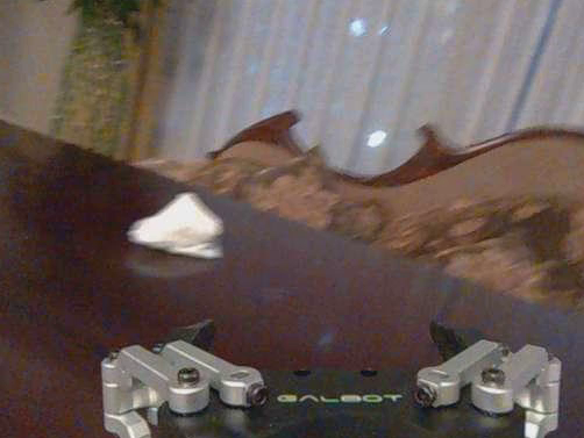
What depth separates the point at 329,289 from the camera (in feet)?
1.338

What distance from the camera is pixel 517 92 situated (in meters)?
2.127

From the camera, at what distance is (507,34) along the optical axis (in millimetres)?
2098

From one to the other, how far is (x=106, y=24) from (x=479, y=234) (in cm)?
179.5

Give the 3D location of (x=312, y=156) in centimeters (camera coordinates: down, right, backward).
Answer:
(-22.7, 7.5, -164.6)

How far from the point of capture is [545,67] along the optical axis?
6.804 ft

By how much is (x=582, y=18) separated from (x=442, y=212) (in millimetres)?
1266

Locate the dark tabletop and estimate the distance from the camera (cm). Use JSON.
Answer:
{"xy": [41, 292], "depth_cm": 29.9}

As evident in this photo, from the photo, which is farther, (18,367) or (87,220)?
(87,220)

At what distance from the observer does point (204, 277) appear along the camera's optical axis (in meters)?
0.376

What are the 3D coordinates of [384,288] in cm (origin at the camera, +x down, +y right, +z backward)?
(6.8, 9.0, -44.1)

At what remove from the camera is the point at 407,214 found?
1581mm

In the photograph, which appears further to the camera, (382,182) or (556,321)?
(382,182)

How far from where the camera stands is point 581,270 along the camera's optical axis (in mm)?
1313

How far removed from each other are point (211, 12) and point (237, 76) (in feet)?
1.311

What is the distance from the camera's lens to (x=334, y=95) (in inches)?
96.93

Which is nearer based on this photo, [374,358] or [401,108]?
[374,358]

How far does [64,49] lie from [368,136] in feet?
6.415
